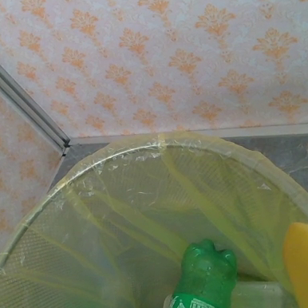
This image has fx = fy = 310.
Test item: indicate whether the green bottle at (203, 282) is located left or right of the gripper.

Right

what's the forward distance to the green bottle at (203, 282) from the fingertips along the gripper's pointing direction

Roughly 0.152 m

